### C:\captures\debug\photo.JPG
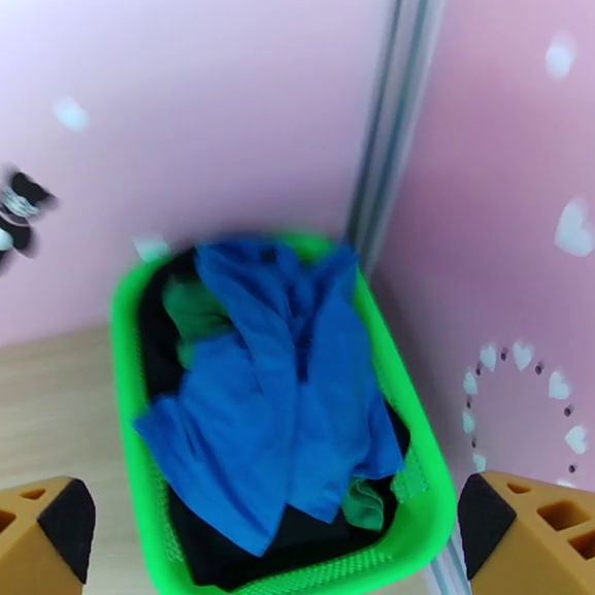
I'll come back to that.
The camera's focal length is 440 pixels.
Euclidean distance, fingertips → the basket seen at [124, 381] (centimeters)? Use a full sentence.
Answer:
The gap from the gripper tips to the basket seen at [124, 381] is around 31.6 cm.
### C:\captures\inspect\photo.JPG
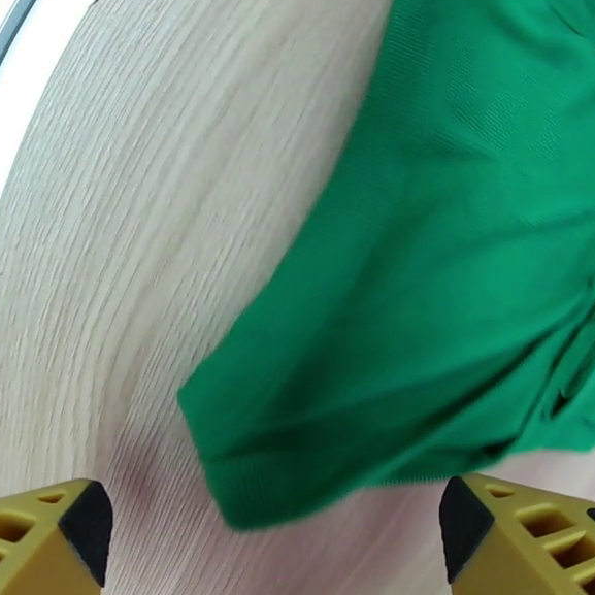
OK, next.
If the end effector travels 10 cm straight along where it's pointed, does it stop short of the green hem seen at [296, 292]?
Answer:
No.
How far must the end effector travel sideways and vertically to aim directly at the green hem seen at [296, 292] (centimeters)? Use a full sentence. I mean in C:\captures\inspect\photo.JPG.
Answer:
Lining the jaws up with the green hem seen at [296, 292] requires a translation of 0.6 cm to the right and 2.5 cm up.
